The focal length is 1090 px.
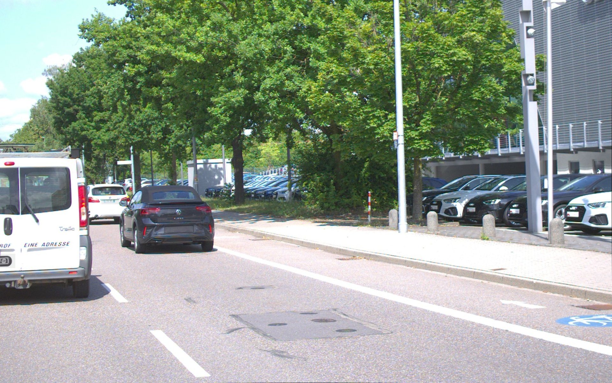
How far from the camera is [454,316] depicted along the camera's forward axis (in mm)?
12230

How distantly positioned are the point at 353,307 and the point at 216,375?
4.90 metres

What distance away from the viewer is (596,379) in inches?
322

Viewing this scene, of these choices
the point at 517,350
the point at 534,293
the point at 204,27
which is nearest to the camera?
the point at 517,350

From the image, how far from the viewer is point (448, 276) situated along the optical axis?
17.5 meters

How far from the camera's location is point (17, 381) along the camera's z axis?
28.7ft

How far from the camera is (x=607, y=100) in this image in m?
54.7

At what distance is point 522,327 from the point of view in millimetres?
11182

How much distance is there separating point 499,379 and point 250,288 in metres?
8.41

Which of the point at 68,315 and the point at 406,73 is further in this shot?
the point at 406,73

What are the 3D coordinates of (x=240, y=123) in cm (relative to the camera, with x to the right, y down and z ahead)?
(-223, -221, 3826)

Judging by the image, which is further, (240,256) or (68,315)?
(240,256)

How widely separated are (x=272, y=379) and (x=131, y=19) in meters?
39.6

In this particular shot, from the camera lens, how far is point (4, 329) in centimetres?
1208

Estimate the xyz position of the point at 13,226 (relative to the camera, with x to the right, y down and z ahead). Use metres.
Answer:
(-3.69, 0.49, 13.87)

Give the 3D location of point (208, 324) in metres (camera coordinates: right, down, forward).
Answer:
(-1.06, 1.50, 12.06)

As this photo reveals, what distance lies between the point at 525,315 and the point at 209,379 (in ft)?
15.8

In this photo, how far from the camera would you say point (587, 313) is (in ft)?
39.9

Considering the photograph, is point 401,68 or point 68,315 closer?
point 68,315

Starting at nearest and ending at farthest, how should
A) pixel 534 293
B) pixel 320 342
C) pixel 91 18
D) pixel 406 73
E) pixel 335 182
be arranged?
1. pixel 320 342
2. pixel 534 293
3. pixel 406 73
4. pixel 335 182
5. pixel 91 18

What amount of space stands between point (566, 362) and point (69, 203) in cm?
933

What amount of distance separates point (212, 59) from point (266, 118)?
649cm

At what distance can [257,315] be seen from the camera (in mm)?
12853
